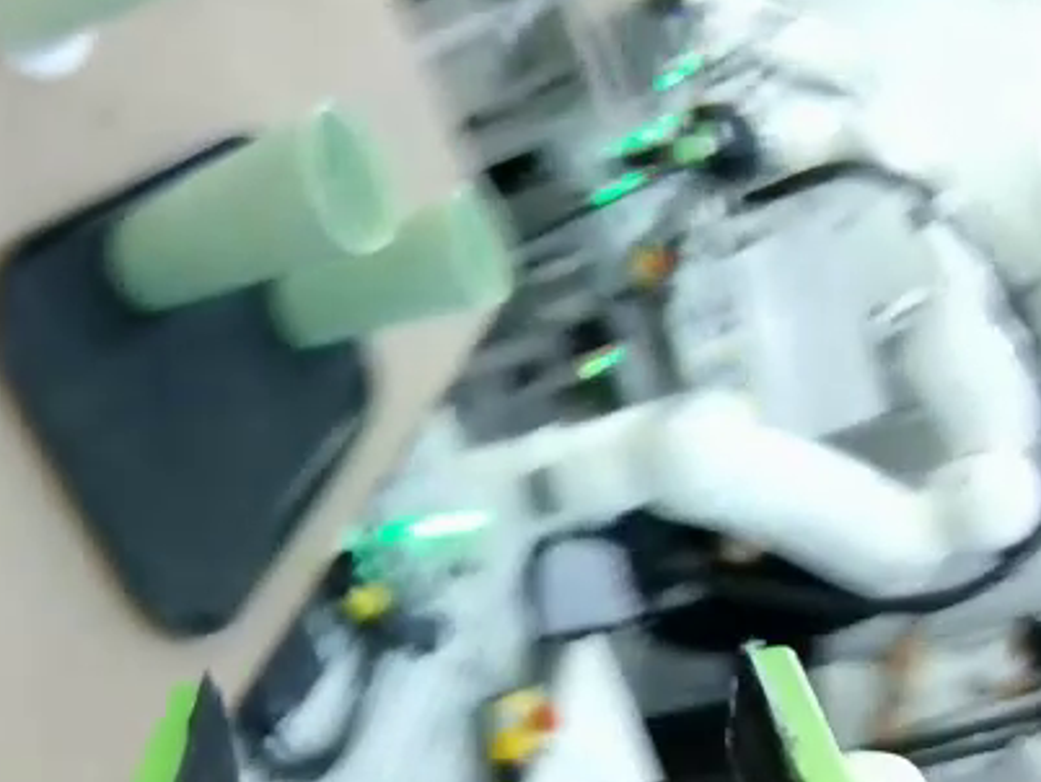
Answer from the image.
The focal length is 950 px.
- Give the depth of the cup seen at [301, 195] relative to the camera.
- 492 mm.
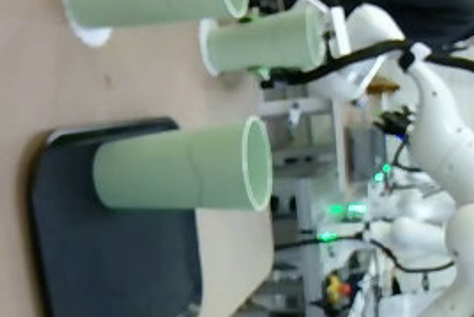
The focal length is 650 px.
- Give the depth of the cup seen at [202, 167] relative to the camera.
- 574 mm.
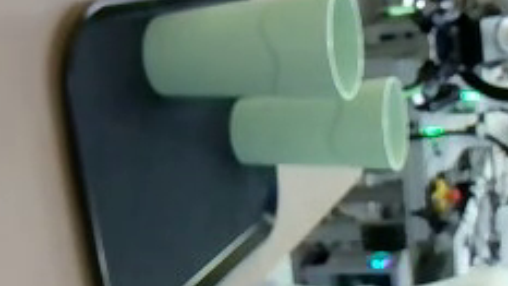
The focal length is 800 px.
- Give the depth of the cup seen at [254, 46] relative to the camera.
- 580 mm.
